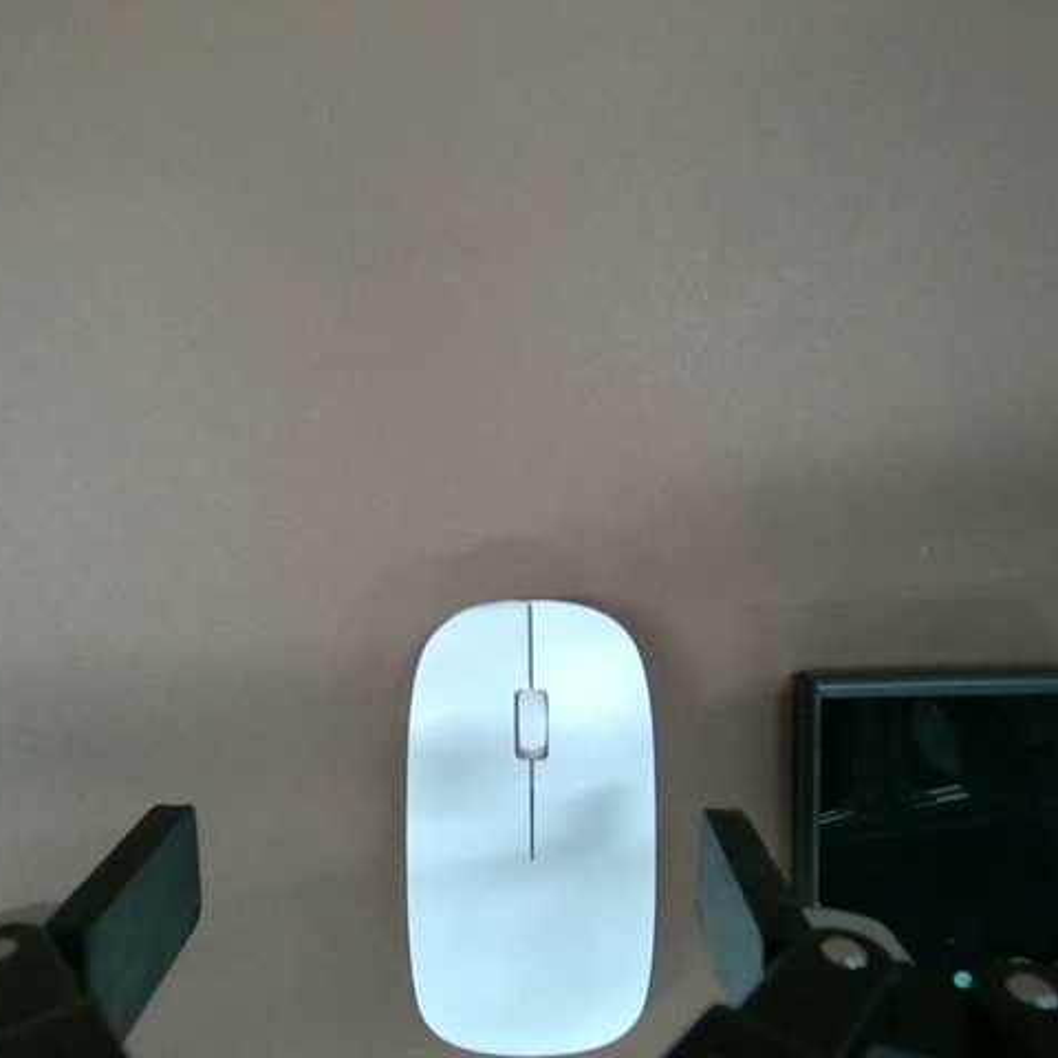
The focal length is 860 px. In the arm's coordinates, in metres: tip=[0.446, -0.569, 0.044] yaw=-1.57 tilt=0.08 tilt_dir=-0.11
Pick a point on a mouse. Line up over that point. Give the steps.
Mouse: pixel (527, 821)
Spot straight below the gripper: (455, 818)
Error right in the image ~ 0.016 m
Error up in the image ~ 0.000 m
Image right, in the arm's axes = (cos(yaw), sin(yaw)) = (cos(-1.57), sin(-1.57)) = (0.001, -1.000)
Image up, in the arm's axes = (-sin(yaw), cos(yaw)) = (1.000, 0.001)
Move = error right * image right + error up * image up = 0.016 * (0.001, -1.000) + 0.000 * (1.000, 0.001) = (0.000, -0.016) m
Target = tip + move = (0.446, -0.569) + (0.000, -0.016) = (0.446, -0.585) m
Distance to move = sqrt(0.000**2 + (-0.016)**2) = 0.016 m
Lined up to begin with (within 0.02 m)? 0.016 < 0.02, so yes
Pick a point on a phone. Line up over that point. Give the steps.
Phone: pixel (955, 812)
Spot straight below the gripper: (455, 818)
Error right in the image ~ 0.118 m
Error up in the image ~ -0.005 m
Image right, in the arm's axes = (cos(yaw), sin(yaw)) = (cos(-1.57), sin(-1.57)) = (0.001, -1.000)
Image up, in the arm's axes = (-sin(yaw), cos(yaw)) = (1.000, 0.001)
Move = error right * image right + error up * image up = 0.118 * (0.001, -1.000) + (-0.005) * (1.000, 0.001) = (-0.005, -0.118) m
Target = tip + move = (0.446, -0.569) + (-0.005, -0.118) = (0.441, -0.687) m
Distance to move = sqrt((-0.005)**2 + (-0.118)**2) = 0.118 m
Lined up to begin with (within 0.02 m)? 0.118 >= 0.02, so no
